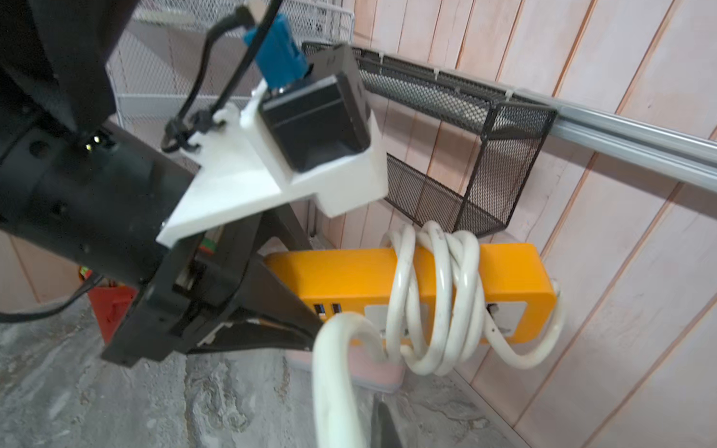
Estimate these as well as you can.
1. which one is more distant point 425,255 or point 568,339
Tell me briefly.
Point 568,339 is further away.
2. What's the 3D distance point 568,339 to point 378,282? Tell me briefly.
approx 13.9 inches
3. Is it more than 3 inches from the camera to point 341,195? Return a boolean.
true
